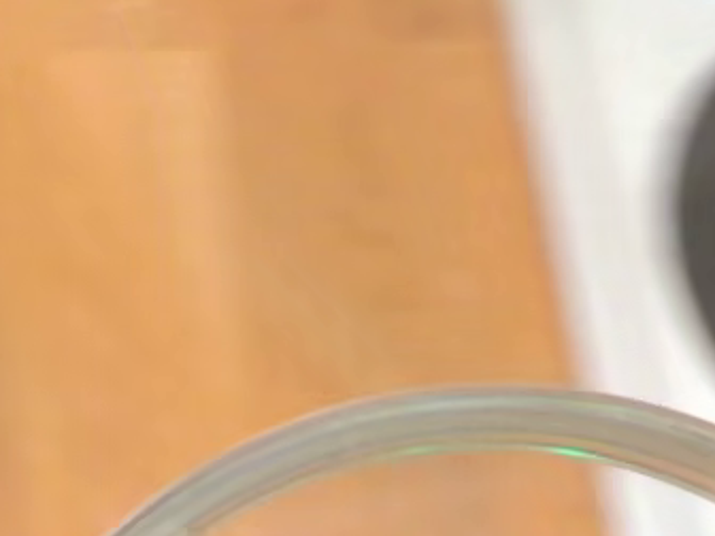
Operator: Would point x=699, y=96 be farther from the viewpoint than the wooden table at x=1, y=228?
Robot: yep
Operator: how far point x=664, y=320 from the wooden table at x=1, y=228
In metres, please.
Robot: about 0.207 m
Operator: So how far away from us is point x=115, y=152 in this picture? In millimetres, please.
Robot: about 382 mm
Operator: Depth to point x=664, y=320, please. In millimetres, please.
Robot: about 412 mm
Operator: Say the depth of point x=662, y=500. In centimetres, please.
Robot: about 38.4 cm
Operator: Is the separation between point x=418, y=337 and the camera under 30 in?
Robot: yep
